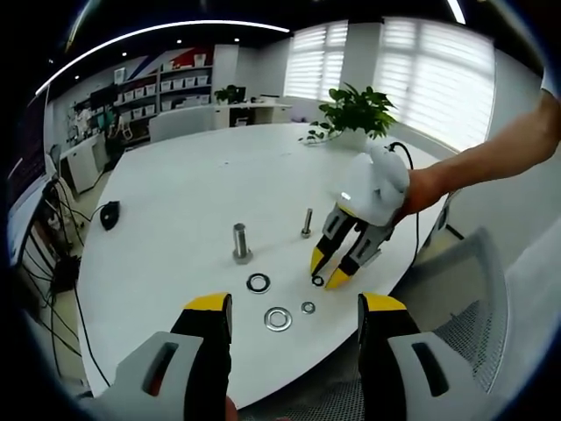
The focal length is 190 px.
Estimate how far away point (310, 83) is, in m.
3.040
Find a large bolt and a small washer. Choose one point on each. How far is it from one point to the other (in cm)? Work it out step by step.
Large bolt: pixel (242, 253), depth ≈ 28.0 cm
Small washer: pixel (258, 276), depth ≈ 27.2 cm
Difference across the image ≈ 4.2 cm
Depth difference = 28.0 − 27.2 = 0.8 cm
Straight-line distance = √(difference across the image² + depth difference²) = √(4.2² + 0.8²) = 4.3 cm
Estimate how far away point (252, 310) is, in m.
0.226
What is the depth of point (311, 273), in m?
0.281
